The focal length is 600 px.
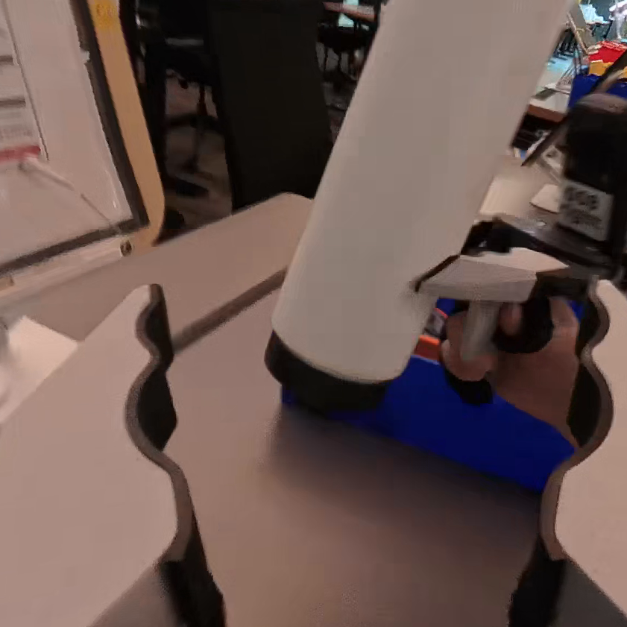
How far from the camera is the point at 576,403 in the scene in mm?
100

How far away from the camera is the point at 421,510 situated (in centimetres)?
48.2

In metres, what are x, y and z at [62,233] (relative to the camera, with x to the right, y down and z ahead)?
(-0.179, -0.057, 0.468)

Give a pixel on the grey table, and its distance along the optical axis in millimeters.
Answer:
[358, 544], 447 millimeters

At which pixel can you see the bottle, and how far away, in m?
[420, 156], 0.239 m

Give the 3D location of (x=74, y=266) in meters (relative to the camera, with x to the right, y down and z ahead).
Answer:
(-0.168, -0.032, 0.458)

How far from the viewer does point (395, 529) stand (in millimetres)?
461

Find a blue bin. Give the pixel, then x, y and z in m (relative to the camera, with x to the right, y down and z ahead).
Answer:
(436,412), at (0.111, 0.088, 0.511)

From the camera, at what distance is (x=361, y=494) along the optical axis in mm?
489

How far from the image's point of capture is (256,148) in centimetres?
118.8

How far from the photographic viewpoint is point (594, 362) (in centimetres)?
9.6

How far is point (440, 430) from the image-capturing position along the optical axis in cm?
52.0

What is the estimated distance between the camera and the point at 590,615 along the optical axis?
0.062 m
